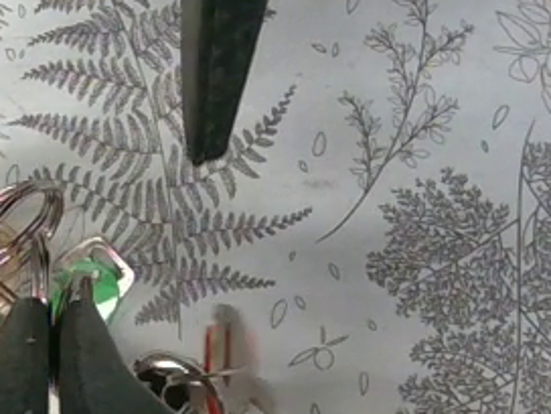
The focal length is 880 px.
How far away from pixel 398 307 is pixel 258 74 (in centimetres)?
9.3

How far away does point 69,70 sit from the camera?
315 millimetres

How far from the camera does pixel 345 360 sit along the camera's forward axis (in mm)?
307

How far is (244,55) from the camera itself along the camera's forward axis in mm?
133

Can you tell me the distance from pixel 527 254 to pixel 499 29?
0.251 feet

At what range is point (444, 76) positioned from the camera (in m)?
0.320

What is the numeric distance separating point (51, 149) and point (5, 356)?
0.212 meters

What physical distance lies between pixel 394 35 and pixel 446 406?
0.126 meters

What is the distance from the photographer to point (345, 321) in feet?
1.013

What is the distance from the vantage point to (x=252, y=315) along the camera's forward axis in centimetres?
30.8

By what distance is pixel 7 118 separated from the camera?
312 millimetres

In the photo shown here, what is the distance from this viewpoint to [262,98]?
12.46 inches

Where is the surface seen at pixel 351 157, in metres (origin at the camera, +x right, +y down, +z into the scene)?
(0.024, -0.017, 0.316)

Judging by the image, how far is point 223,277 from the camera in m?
0.309

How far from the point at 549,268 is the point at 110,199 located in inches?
5.78

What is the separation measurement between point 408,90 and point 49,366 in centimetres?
22.6

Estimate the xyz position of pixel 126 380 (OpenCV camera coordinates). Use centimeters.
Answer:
(-1.8, 2.0, 10.3)

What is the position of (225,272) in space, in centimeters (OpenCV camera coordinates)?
(-1.8, 2.3, 30.9)
